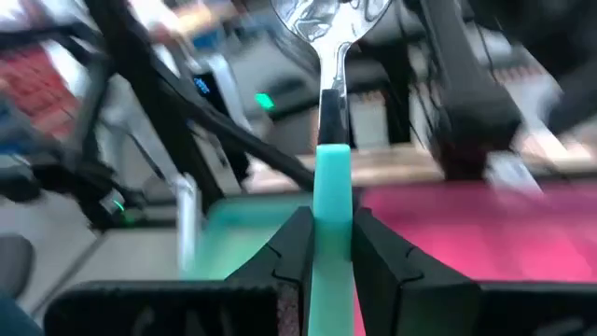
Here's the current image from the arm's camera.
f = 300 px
Is it the surface at <419, 124> or the surface at <512, 232> that's farther from the camera?

The surface at <419, 124>

Is it the surface at <101, 181> or the surface at <436, 55> that's farther from the camera?

The surface at <101, 181>

Is it the surface at <451, 20> or the surface at <342, 38> that's farther from the camera?

The surface at <451, 20>

